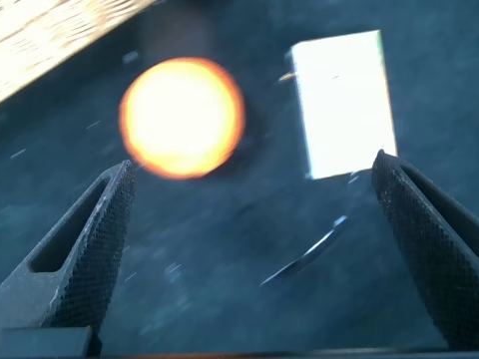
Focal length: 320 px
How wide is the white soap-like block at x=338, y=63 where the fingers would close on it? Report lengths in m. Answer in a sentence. The breadth of the white soap-like block at x=338, y=63 is about 0.067 metres.
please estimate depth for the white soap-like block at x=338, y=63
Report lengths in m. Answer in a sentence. The white soap-like block at x=338, y=63 appears at a camera distance of 0.231 metres.
